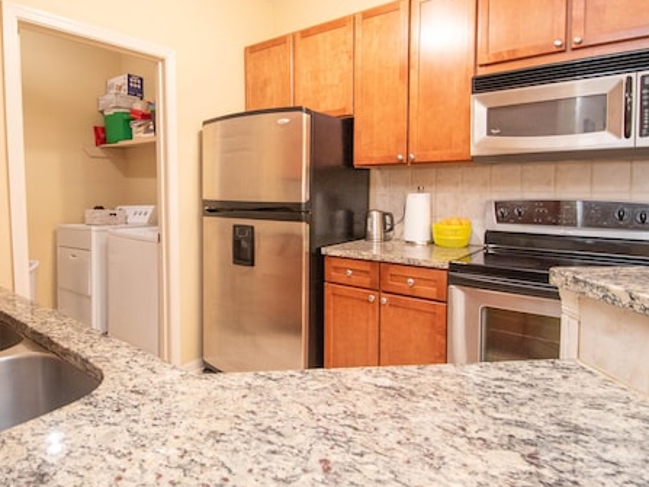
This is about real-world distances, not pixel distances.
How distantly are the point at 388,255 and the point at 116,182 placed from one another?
271 cm

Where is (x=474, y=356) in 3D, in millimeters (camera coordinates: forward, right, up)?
(1983, 632, -488)

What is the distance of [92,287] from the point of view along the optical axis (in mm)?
2956

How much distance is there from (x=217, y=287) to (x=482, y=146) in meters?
1.65

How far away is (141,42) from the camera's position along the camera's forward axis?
7.49 feet

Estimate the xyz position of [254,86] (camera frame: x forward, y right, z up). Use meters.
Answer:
(2.94, -0.49, 1.08)

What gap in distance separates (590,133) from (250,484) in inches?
81.0

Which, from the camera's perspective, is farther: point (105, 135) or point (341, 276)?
point (105, 135)

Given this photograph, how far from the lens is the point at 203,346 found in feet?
8.98

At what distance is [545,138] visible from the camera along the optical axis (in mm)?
2046

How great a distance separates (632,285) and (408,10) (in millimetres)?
2073

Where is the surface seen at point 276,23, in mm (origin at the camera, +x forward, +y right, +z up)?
(3198, -368, 1639)

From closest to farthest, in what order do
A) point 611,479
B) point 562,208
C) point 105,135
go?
point 611,479 < point 562,208 < point 105,135

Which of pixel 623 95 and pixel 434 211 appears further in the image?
pixel 434 211

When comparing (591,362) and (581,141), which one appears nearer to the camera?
(591,362)

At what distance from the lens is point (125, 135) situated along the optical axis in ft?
10.6

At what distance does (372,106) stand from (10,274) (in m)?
2.03

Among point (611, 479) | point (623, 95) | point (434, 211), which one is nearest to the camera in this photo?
point (611, 479)

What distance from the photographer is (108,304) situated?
298 centimetres

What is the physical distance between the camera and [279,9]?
125 inches

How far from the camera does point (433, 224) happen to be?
259cm

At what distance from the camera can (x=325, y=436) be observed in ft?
1.68

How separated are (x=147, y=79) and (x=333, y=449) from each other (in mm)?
3773
